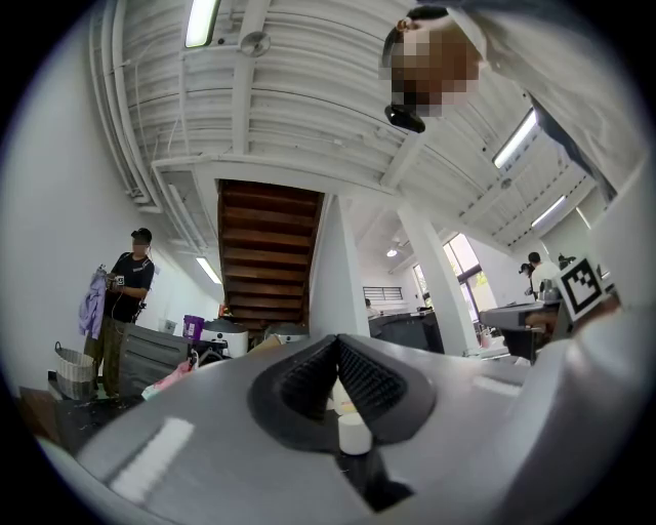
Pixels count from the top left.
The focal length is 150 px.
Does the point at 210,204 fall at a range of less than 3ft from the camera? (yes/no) no
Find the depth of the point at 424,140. 4ft
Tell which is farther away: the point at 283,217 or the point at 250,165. the point at 283,217
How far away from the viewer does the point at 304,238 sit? 7ft
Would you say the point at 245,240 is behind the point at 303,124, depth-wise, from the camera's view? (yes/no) yes
